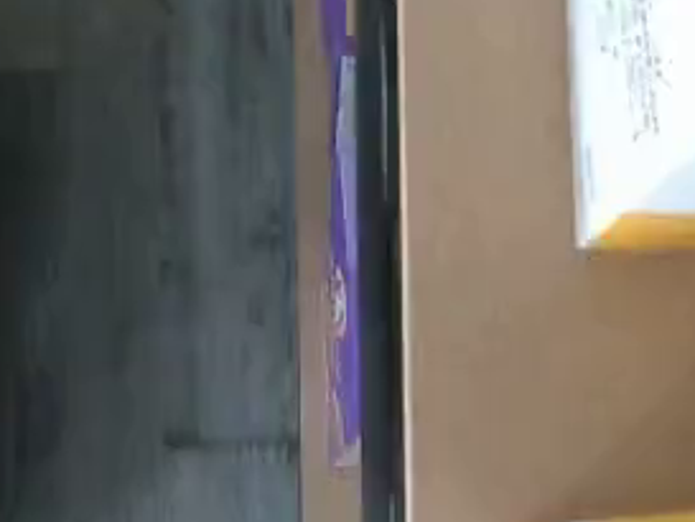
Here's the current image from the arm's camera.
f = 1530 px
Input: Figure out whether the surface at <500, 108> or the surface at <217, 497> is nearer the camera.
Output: surface at <500, 108>
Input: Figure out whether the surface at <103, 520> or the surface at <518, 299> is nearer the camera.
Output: surface at <518, 299>
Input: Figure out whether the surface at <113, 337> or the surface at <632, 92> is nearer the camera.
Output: surface at <632, 92>
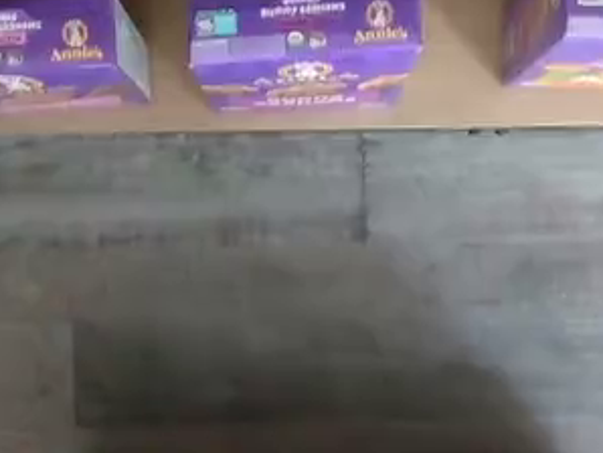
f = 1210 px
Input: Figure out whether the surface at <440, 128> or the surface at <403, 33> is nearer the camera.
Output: surface at <403, 33>
